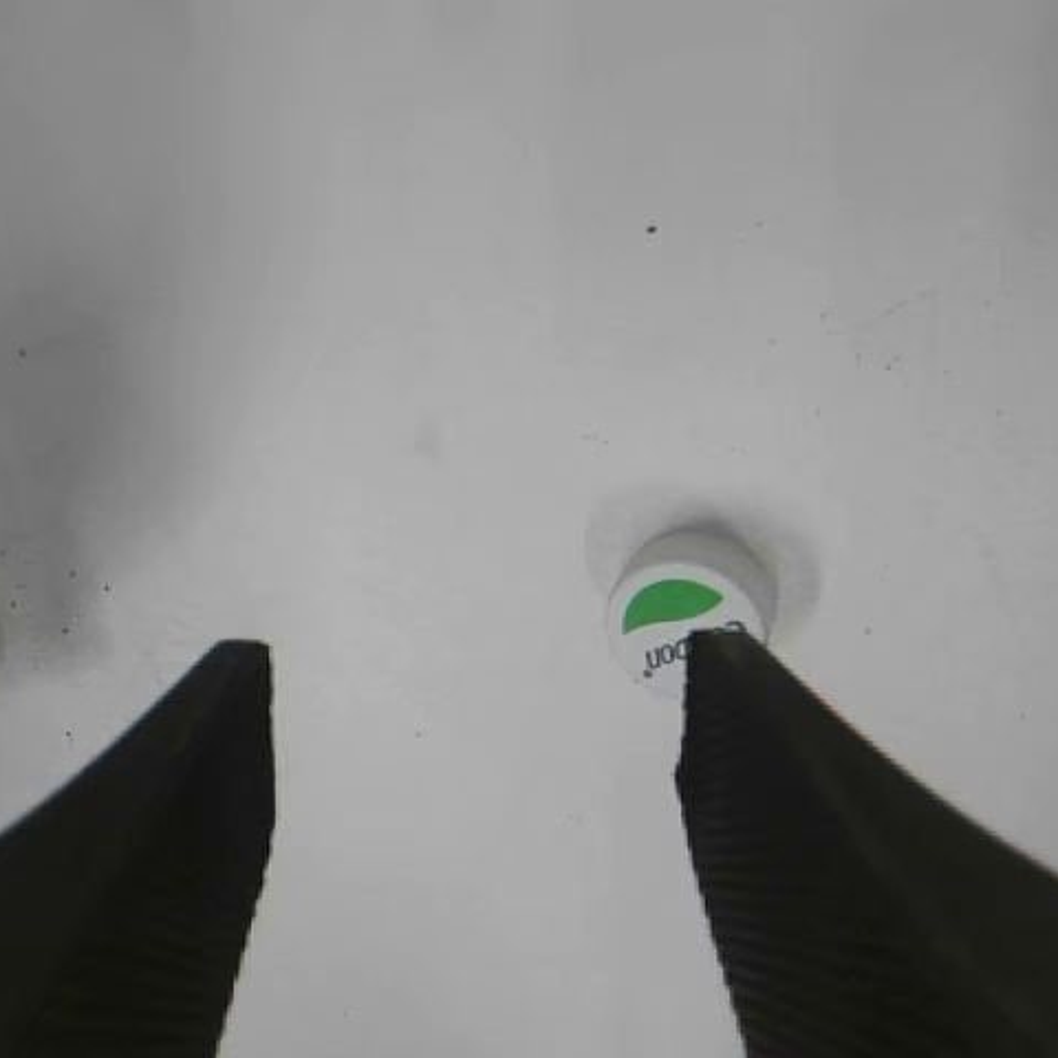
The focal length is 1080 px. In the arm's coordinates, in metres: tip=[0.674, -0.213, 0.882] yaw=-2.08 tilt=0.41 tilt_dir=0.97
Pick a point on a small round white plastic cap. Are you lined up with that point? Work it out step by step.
Small round white plastic cap: pixel (693, 583)
Spot straight below the gripper: (671, 445)
Error right in the picture ≈ 0.008 m
Error up in the picture ≈ -0.019 m
Picture right, in the arm's axes = (cos(yaw), sin(yaw)) = (cos(-2.08), sin(-2.08)) = (-0.487, -0.873)
Picture up, in the arm's axes = (-sin(yaw), cos(yaw)) = (0.873, -0.487)
Move = error right · picture right + error up · picture up = 0.008 · (-0.487, -0.873) + (-0.019) · (0.873, -0.487) = (-0.020, 0.002) m
Target = tip + move = (0.674, -0.213) + (-0.020, 0.002) = (0.654, -0.211) m
Length of the move = √((-0.020)² + 0.002²) = 0.02010 m
Lined up (within 0.02 m)? 0.02010 ≥ 0.02, so no
